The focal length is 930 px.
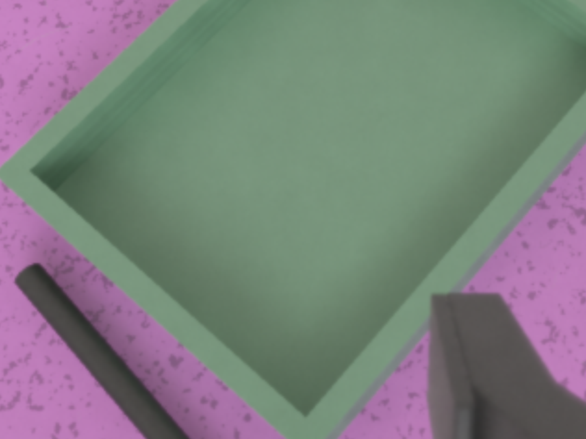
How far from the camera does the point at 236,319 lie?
20.4 centimetres

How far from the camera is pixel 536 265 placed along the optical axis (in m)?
0.20

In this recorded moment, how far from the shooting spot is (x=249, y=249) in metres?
0.21

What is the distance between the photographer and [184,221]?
21.3cm

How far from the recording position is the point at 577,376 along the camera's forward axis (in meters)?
0.20

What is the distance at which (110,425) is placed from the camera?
204 mm

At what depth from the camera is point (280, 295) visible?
205 millimetres

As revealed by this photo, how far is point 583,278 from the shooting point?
20.1 cm
